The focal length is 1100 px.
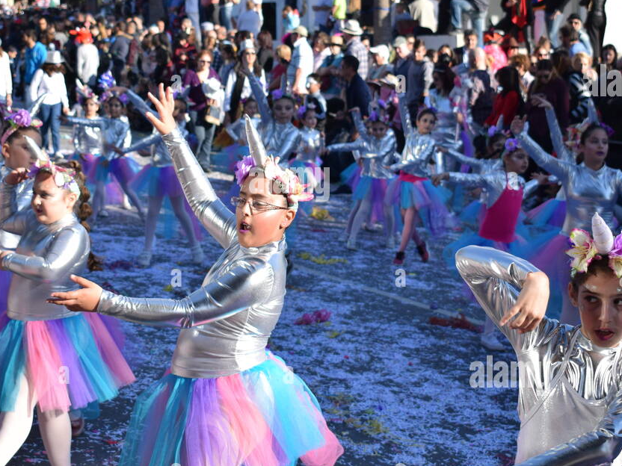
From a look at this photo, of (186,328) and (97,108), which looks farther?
(97,108)

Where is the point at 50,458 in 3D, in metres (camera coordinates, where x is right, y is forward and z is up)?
(-1.24, 5.20, -1.07)

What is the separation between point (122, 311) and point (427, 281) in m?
6.54

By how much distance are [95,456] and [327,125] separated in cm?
984

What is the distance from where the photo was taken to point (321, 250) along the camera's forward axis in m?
11.4

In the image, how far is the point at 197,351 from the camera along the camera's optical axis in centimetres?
428

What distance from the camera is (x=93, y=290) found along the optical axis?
147 inches

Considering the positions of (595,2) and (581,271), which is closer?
(581,271)

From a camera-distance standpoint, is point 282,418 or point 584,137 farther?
point 584,137

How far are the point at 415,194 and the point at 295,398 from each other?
6.52 m

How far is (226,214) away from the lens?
4.68m

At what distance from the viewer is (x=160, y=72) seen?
18.3m

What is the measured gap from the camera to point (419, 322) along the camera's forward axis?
8655 mm

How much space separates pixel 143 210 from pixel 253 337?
8.78 meters

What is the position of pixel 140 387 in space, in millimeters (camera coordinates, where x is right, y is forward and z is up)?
(-1080, 6925, -981)

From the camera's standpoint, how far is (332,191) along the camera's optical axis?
15.0 meters

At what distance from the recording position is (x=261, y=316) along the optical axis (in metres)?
4.33

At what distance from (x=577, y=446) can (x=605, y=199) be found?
456 centimetres

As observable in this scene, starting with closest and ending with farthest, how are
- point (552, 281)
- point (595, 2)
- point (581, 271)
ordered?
point (581, 271) < point (552, 281) < point (595, 2)

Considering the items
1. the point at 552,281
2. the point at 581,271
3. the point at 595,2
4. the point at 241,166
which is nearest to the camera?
the point at 581,271

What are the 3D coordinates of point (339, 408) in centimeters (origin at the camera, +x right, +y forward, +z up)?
(17, 664, -106)

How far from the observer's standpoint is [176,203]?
10.8 meters

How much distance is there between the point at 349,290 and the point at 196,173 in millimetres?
4984
